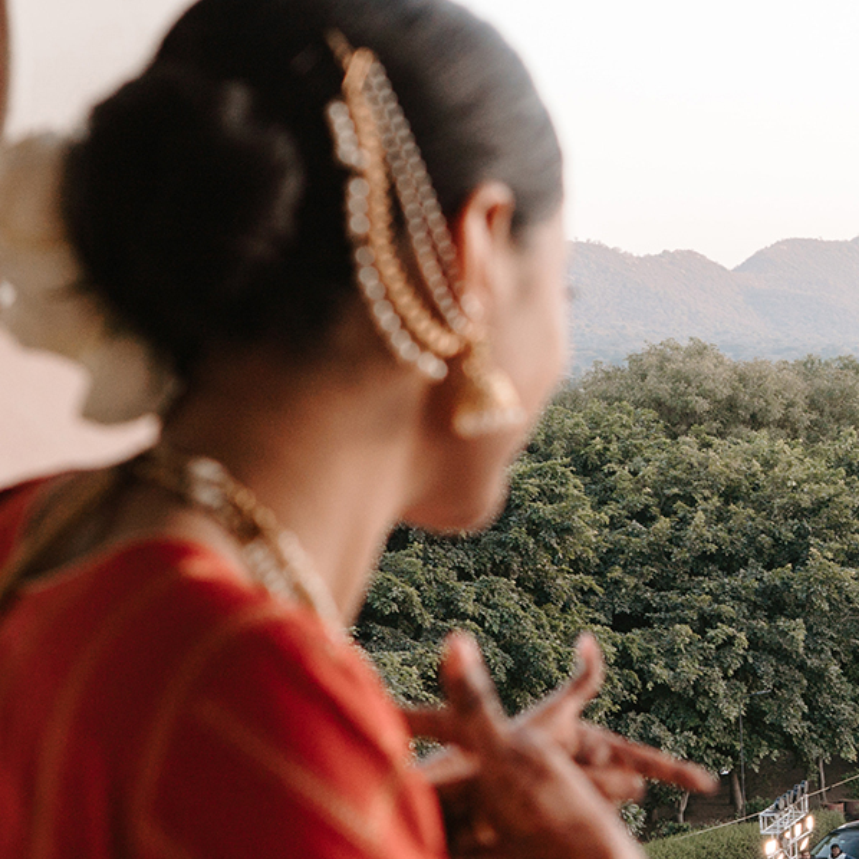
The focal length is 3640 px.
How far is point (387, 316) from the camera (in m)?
1.365
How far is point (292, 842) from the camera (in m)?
1.312
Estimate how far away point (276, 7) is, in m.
1.368
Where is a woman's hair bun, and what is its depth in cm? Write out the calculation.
Location: (184, 209)
Endpoints: (171, 61), (196, 354)
Apparent size = √((196 − 171)² + (354 − 61)²) = 294 px
Real size ≈ 11.0 cm
Depth = focal length × real size / apparent size = 3640 × 11.0 / 294 = 136.2 cm
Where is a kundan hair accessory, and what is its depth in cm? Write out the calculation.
Location: (430, 259)
Endpoints: (335, 32), (481, 437)
Apparent size = √((481 − 335)² + (437 − 32)²) = 431 px
Real size ≈ 16.2 cm
Depth = focal length × real size / apparent size = 3640 × 16.2 / 431 = 136.8 cm
